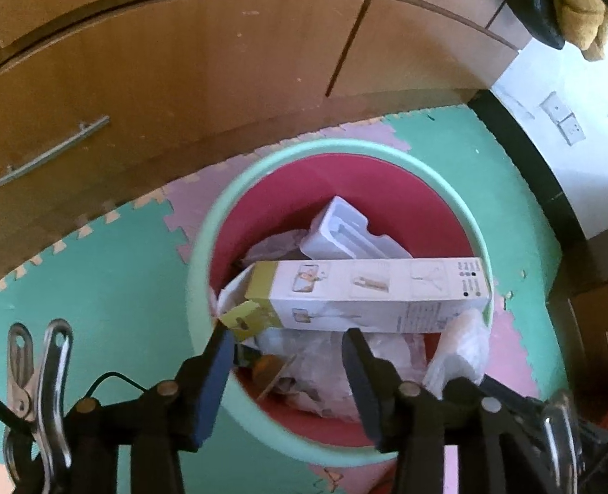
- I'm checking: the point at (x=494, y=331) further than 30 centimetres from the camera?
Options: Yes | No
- Yes
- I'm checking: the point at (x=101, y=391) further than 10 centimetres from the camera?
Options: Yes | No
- Yes
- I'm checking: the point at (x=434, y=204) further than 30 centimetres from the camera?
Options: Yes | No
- No
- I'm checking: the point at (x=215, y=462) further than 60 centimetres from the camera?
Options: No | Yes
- No
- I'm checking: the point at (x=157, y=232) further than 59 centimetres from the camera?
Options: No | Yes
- No
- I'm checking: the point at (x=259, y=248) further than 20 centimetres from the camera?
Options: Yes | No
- Yes
